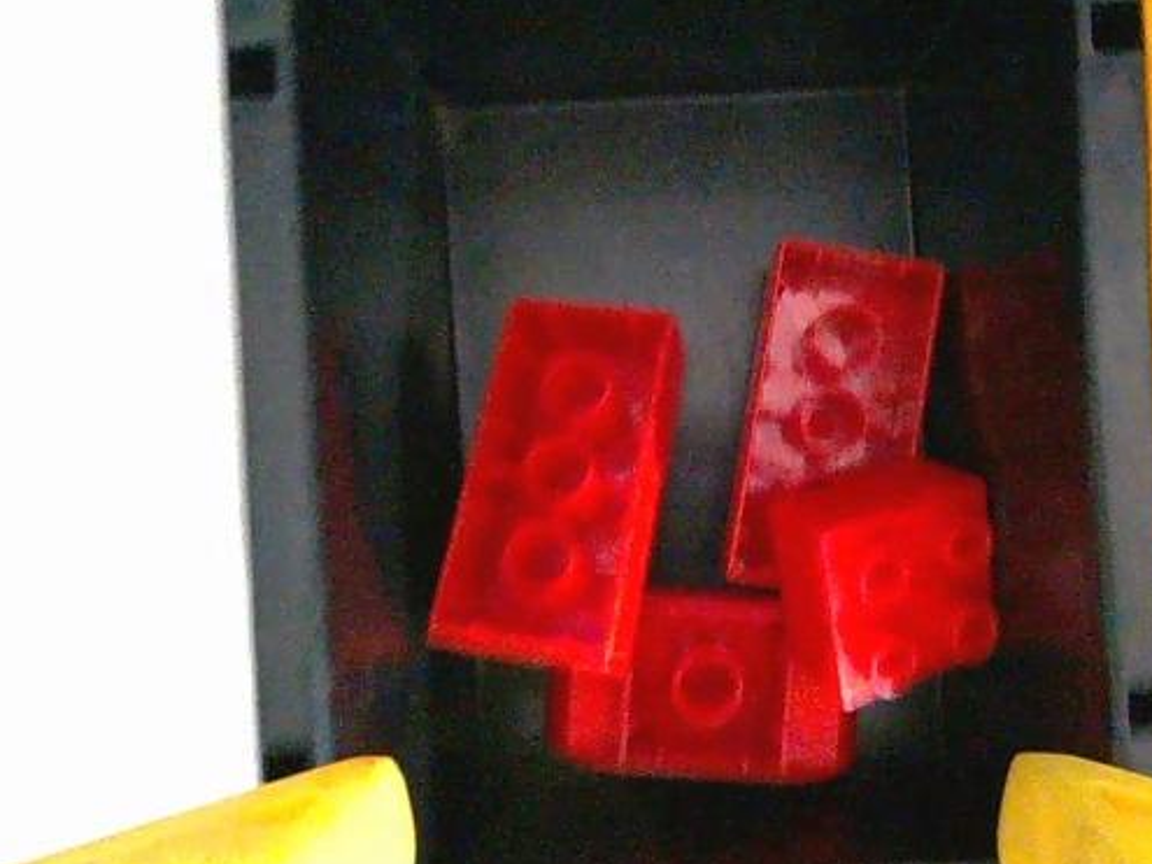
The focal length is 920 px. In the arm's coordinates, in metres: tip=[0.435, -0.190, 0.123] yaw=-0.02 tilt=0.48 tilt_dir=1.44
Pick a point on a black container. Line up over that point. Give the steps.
Black container: pixel (340, 373)
Going straight down, the gripper lands at: (681, 668)
Gap right in the picture ≈ -0.048 m
Gap up in the picture ≈ 0.049 m
Picture right, in the arm's axes = (cos(yaw), sin(yaw)) = (cos(-0.02), sin(-0.02)) = (1.000, -0.020)
Picture up, in the arm's axes = (-sin(yaw), cos(yaw)) = (0.020, 1.000)
Move = gap right × picture right + gap up × picture up = -0.048 × (1.000, -0.020) + 0.049 × (0.020, 1.000) = (-0.047, 0.050) m
Goal = tip + move = (0.435, -0.190) + (-0.047, 0.050) = (0.388, -0.140) m
Length of the move = √((-0.047)² + 0.050²) = 0.069 m
Lined up already (within 0.02 m)? 0.069 ≥ 0.02, so no
